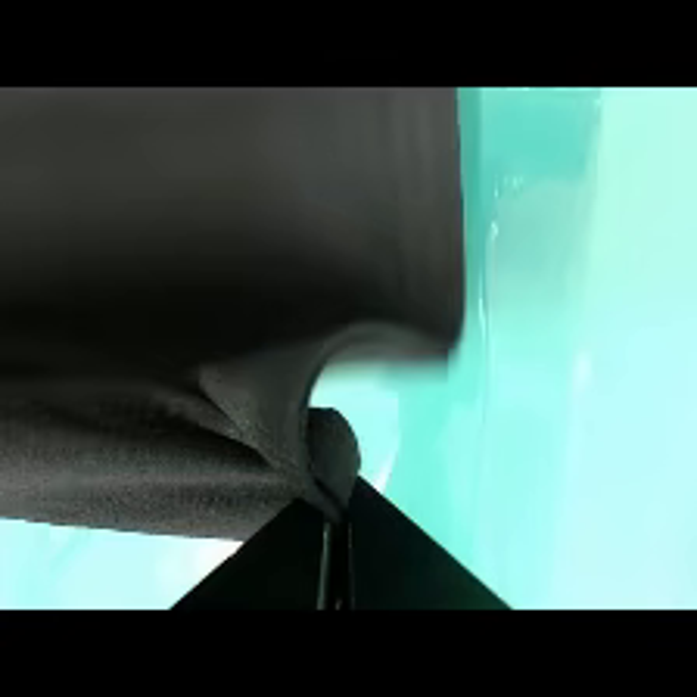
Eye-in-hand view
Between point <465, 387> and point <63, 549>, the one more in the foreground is point <465, 387>.
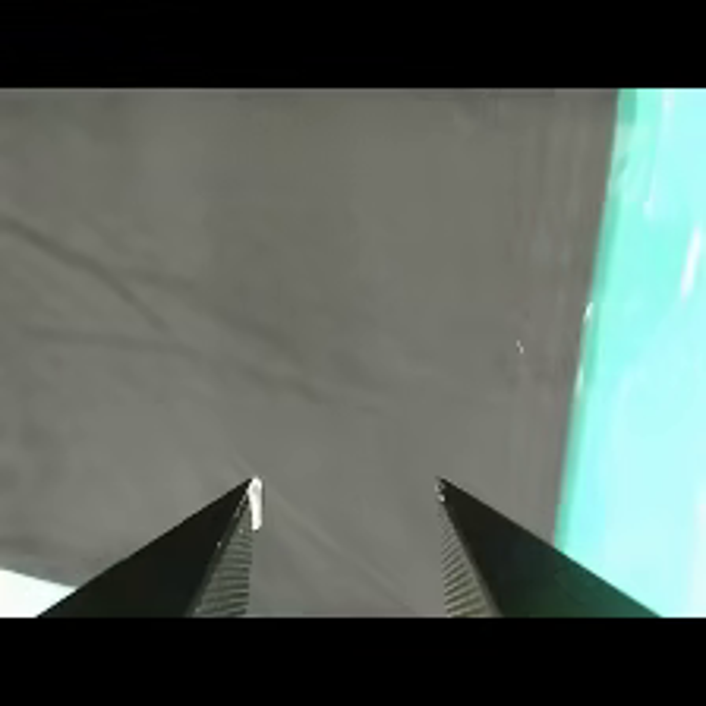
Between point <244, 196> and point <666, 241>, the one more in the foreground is point <666, 241>.
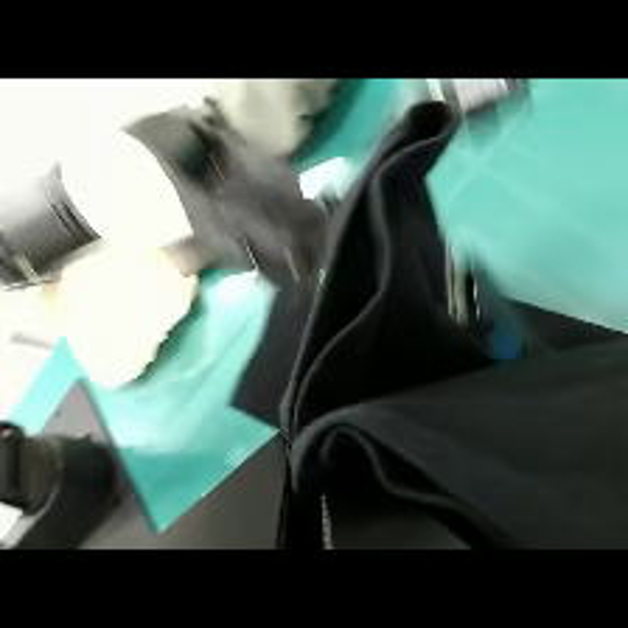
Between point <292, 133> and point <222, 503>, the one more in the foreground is point <222, 503>.
